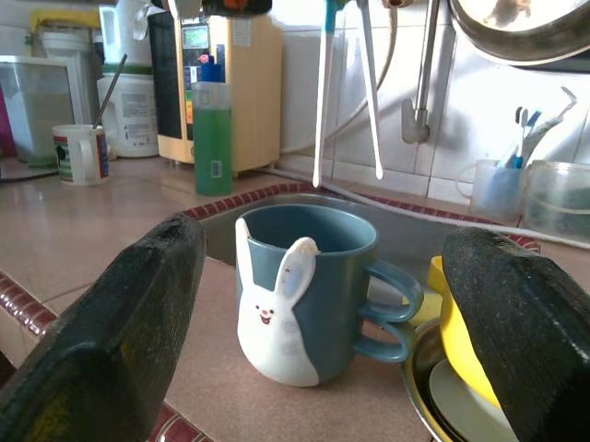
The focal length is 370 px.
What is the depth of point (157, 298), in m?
0.067
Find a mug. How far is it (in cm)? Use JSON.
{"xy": [308, 260], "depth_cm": 17.8}
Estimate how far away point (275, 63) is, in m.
0.700
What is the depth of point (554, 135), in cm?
52.7
